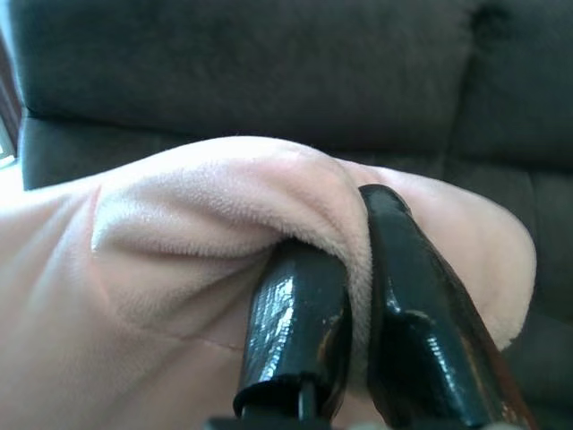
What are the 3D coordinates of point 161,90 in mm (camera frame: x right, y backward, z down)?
(-171, -498, -164)

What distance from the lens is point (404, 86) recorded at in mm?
453

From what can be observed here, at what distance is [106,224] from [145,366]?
0.107 ft

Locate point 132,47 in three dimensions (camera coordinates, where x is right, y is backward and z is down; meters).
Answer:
(-0.206, -0.488, -0.219)

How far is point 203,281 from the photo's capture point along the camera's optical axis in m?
0.071

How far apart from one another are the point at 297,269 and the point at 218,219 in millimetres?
18

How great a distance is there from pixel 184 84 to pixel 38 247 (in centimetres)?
43.9

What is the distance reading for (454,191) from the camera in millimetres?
102

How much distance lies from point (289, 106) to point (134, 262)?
430 millimetres

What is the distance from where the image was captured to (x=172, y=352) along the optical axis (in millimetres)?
78

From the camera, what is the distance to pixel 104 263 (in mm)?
78

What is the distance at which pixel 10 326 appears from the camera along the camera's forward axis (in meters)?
0.084

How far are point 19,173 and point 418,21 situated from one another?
65.7cm

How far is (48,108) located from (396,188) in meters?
0.635

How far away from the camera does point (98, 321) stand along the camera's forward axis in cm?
7.7

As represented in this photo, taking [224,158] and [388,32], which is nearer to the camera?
[224,158]

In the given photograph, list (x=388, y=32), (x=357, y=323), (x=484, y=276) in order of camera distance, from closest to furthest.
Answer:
(x=357, y=323) → (x=484, y=276) → (x=388, y=32)

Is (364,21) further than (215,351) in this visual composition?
Yes

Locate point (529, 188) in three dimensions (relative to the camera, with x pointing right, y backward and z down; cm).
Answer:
(32.8, -47.8, -2.6)

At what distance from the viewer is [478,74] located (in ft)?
1.492

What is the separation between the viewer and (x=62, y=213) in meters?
0.097

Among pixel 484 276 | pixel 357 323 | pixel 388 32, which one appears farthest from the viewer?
pixel 388 32
